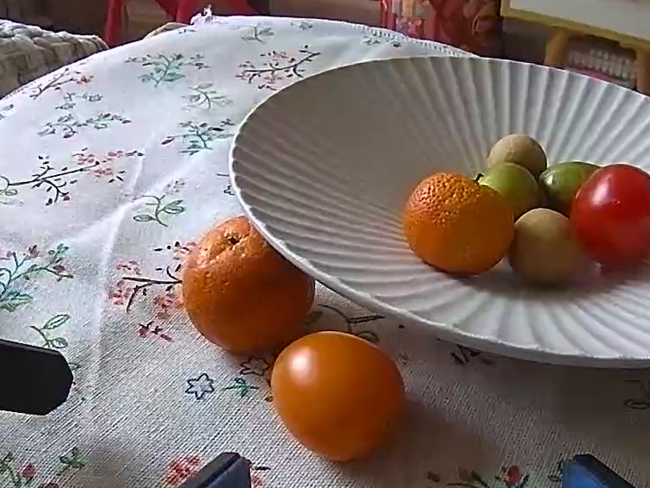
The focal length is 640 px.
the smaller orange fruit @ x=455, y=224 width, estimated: 3.5 cm
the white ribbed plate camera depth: 23.3 cm
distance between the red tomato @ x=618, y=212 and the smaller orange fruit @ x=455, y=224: 5.6 cm
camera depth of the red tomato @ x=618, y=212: 20.2 cm
